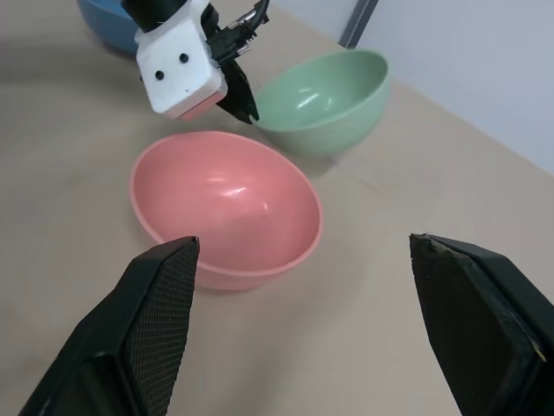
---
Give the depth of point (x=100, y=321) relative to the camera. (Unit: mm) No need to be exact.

61 mm

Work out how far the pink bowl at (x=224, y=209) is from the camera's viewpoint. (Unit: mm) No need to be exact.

292 mm

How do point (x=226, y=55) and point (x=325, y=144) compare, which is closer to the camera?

Point (x=226, y=55)

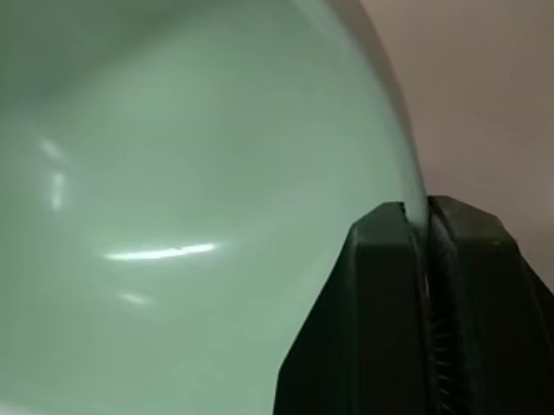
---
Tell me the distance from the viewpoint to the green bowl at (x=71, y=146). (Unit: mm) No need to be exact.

147 mm

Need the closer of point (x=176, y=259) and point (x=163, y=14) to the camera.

Point (x=163, y=14)

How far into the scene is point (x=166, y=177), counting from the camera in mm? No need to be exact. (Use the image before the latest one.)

260 mm

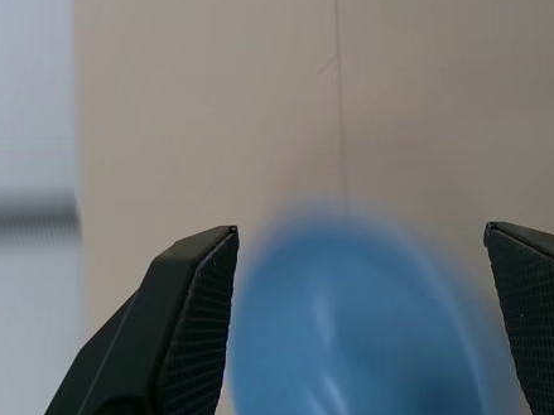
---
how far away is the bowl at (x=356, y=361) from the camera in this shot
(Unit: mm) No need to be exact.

218 mm

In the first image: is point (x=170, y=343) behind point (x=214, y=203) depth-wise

No

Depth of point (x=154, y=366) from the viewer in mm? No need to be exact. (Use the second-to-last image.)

143 mm

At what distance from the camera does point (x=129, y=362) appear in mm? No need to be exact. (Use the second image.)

144 mm

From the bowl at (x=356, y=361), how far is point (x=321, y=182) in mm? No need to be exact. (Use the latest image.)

90 mm

